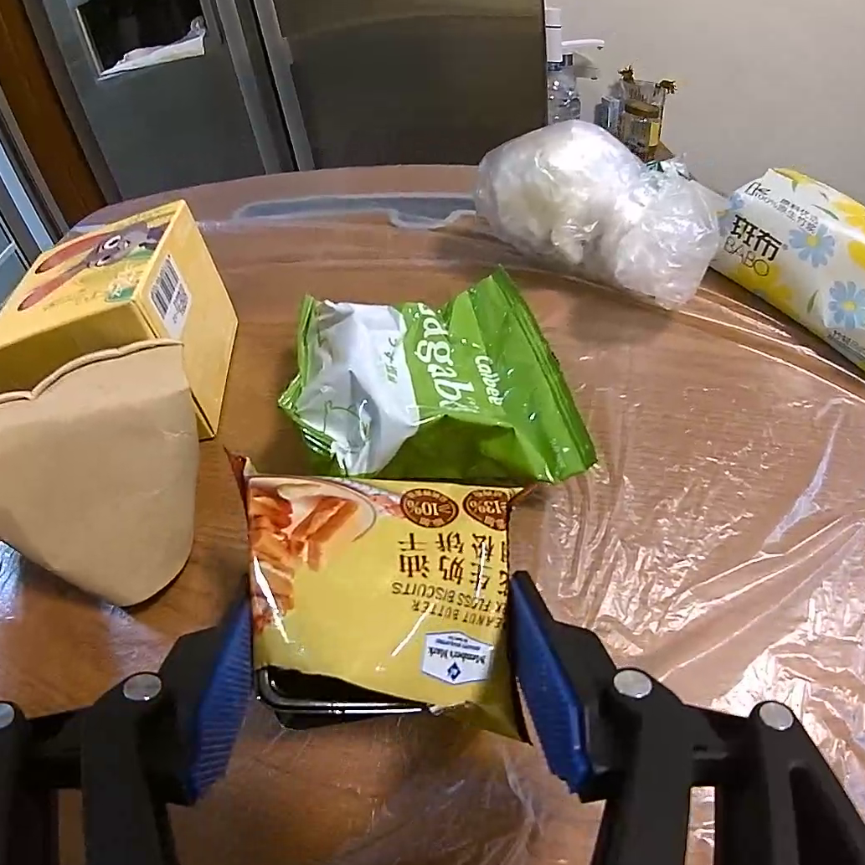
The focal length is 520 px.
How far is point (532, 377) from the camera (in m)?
0.169
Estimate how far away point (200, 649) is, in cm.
8.3
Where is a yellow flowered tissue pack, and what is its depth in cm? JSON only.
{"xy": [801, 245], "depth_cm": 17.3}
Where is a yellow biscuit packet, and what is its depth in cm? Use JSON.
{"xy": [378, 585], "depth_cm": 10.1}
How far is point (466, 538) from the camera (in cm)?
11.1
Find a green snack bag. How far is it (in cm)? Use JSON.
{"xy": [457, 393], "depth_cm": 16.0}
